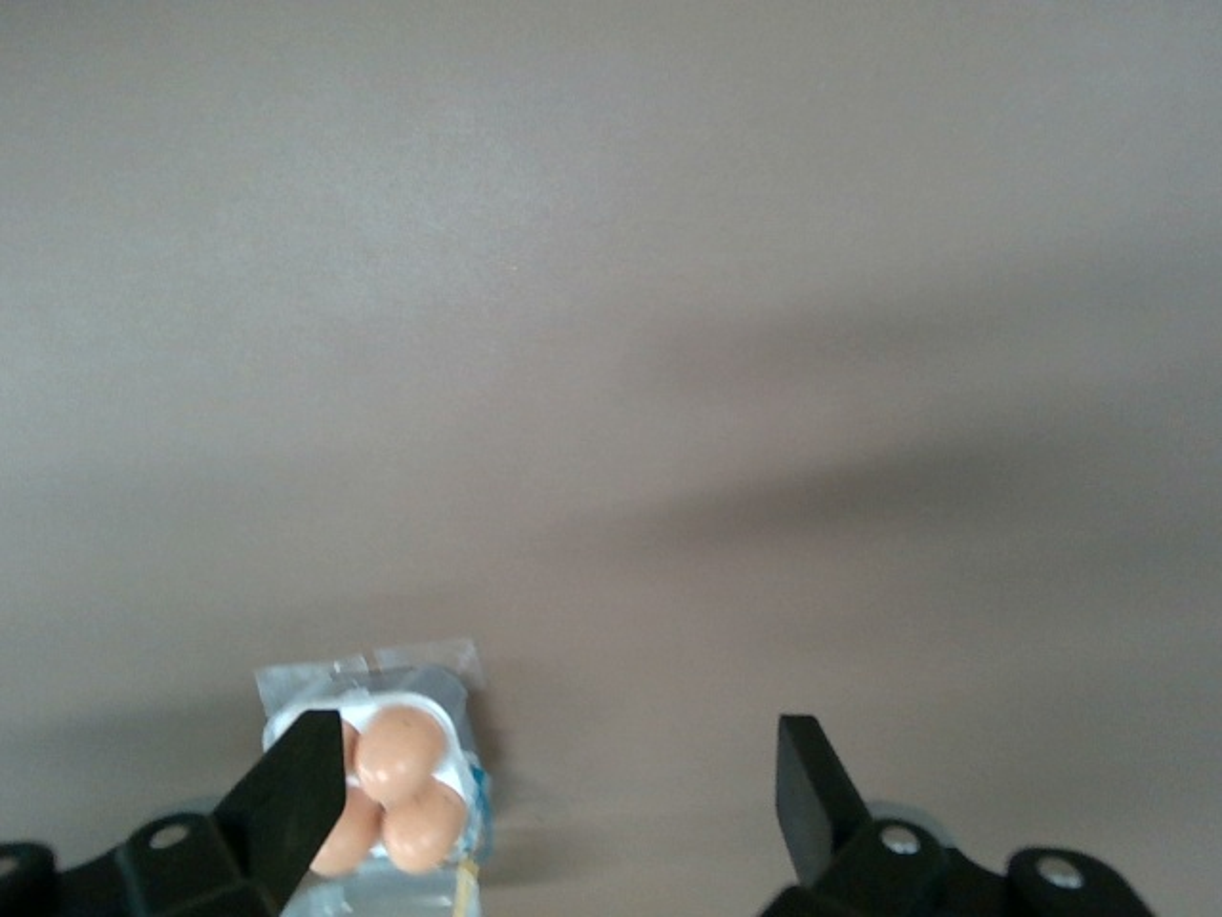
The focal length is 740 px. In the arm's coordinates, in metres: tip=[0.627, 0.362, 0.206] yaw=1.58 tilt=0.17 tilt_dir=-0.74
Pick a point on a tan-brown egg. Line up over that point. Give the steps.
Tan-brown egg: at (358, 826)
Where the gripper would land: (635, 485)
Offset right in the picture ~ -0.141 m
Offset up in the picture ~ -0.171 m
Picture right, in the arm's axes = (cos(yaw), sin(yaw)) = (cos(1.58), sin(1.58)) = (-0.009, 1.000)
Picture up, in the arm's axes = (-sin(yaw), cos(yaw)) = (-1.000, -0.009)
Move = offset right * picture right + offset up * picture up = -0.141 * (-0.009, 1.000) + (-0.171) * (-1.000, -0.009) = (0.172, -0.139) m
Goal = tip + move = (0.627, 0.362) + (0.172, -0.139) = (0.799, 0.223) m
Distance to move = sqrt(0.172**2 + (-0.139)**2) = 0.221 m
Lined up before the move (within 0.02 m)? 0.221 >= 0.02, so no
